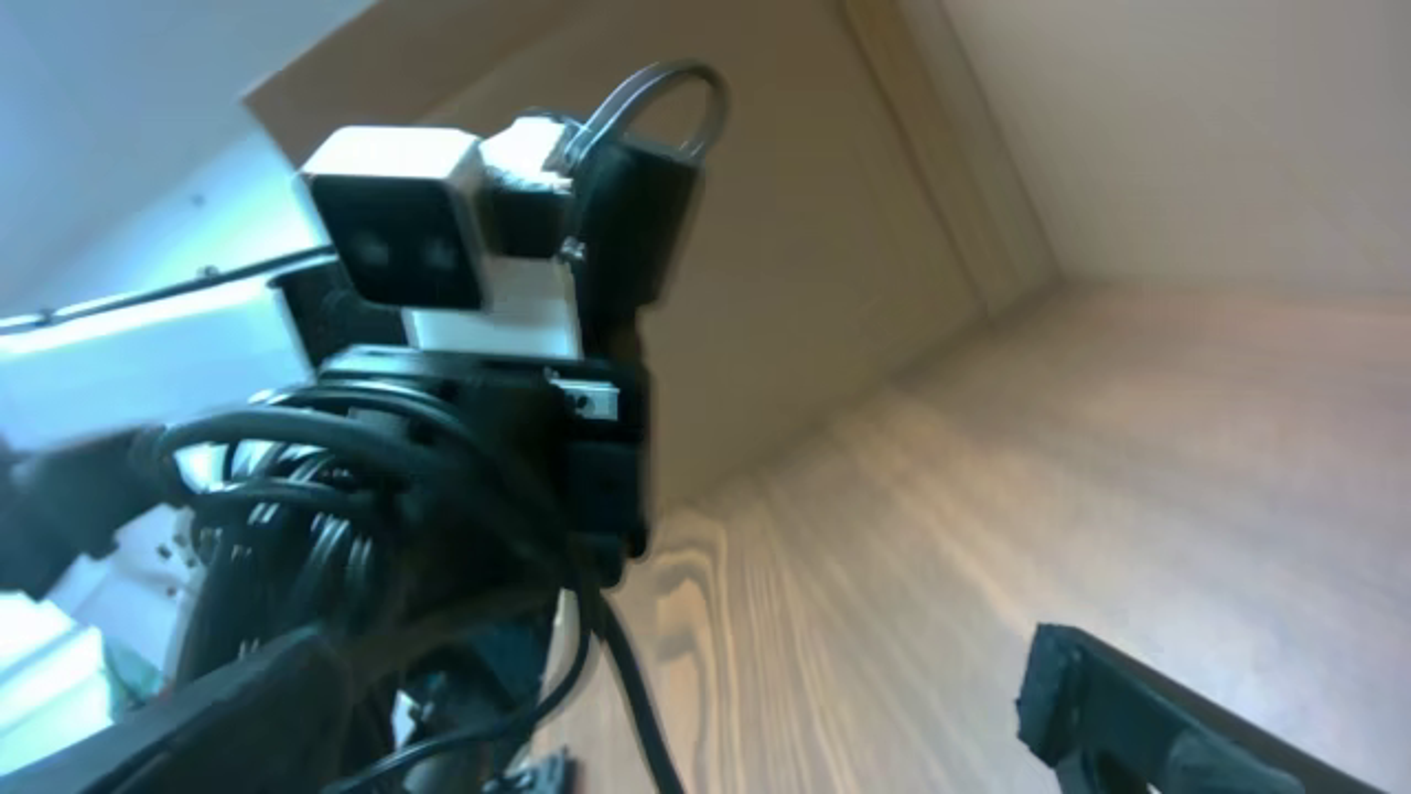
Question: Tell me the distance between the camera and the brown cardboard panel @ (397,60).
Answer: 34.2 inches.

